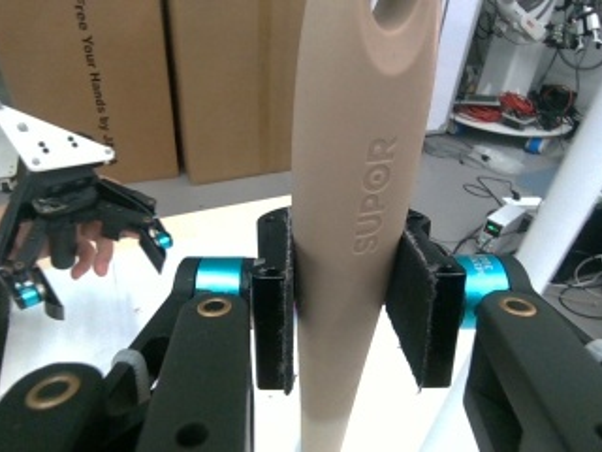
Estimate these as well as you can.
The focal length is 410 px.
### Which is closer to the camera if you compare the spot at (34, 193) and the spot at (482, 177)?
The spot at (34, 193) is nearer.

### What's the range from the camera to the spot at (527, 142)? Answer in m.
That's 2.73 m.

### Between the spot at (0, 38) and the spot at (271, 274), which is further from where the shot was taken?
The spot at (0, 38) is more distant.

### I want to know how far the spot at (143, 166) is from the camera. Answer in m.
Depth: 1.94 m.

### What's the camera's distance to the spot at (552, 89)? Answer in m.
Looks like 2.89 m.

